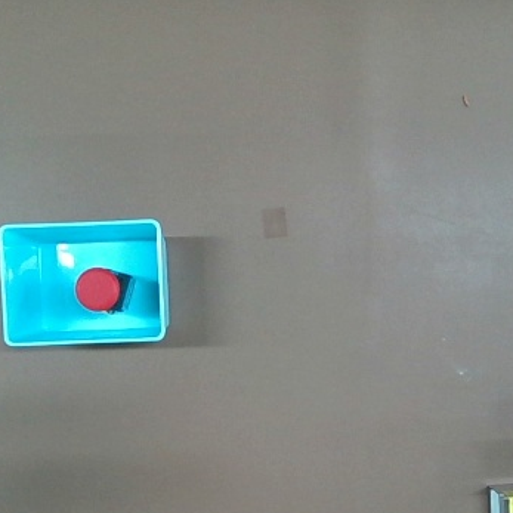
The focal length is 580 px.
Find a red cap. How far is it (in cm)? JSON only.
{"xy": [96, 286], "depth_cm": 50.1}
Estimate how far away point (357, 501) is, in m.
0.595
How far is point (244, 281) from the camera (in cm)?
58.1
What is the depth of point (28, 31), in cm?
56.3
